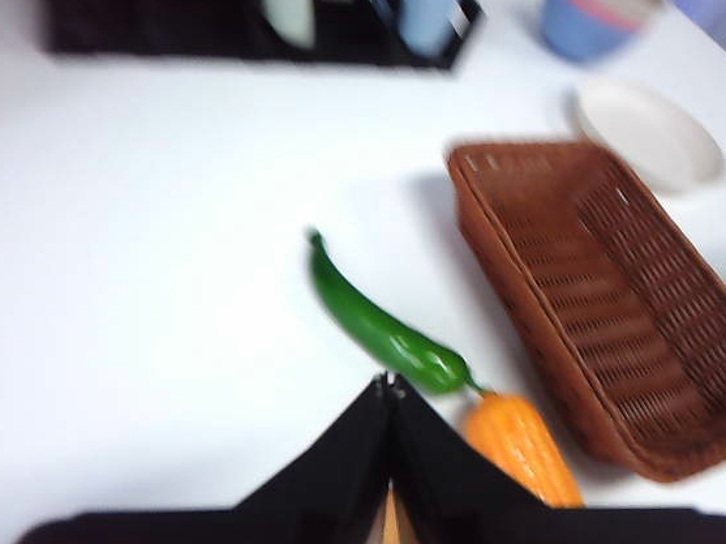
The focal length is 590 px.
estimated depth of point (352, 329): 15.5 inches
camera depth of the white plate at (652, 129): 28.3 inches
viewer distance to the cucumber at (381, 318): 15.3 inches
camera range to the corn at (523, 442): 12.9 inches
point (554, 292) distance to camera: 18.2 inches
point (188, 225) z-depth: 16.6 inches
